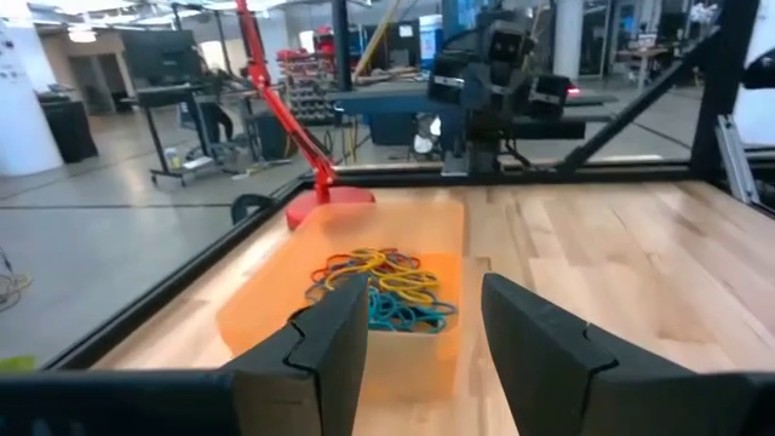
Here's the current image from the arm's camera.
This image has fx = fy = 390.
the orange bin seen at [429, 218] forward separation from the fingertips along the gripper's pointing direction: 0.323 m.
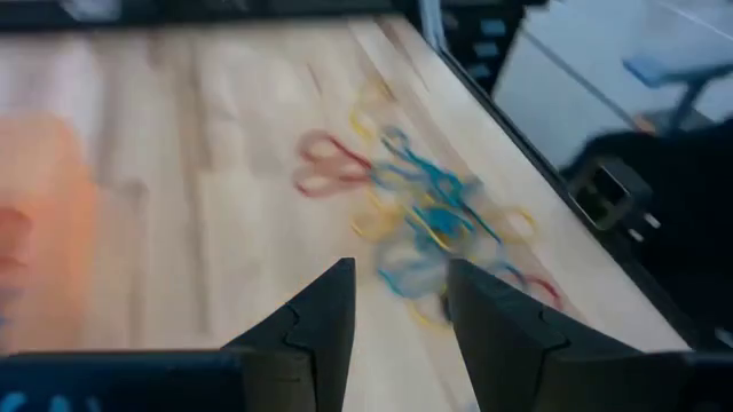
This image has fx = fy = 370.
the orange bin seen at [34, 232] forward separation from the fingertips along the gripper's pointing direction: 0.151 m.
